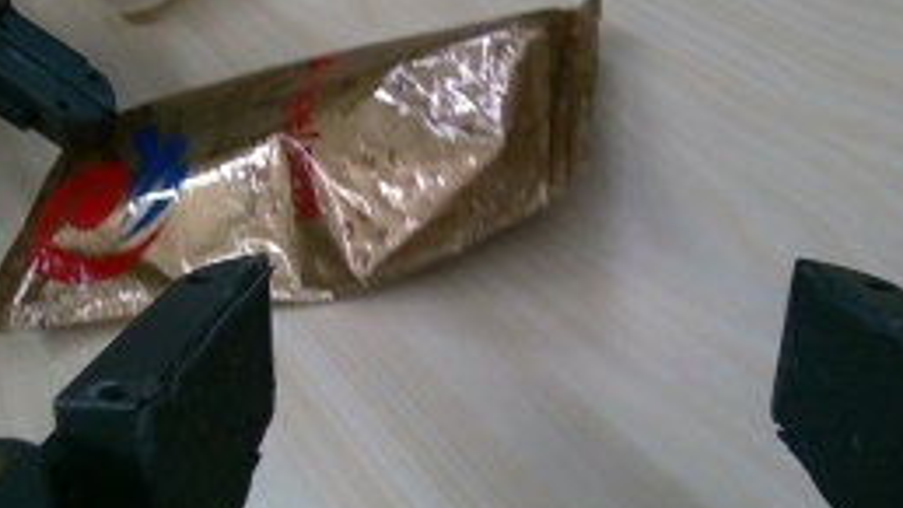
how long is the thing, the packet
Answer: 18.8 cm
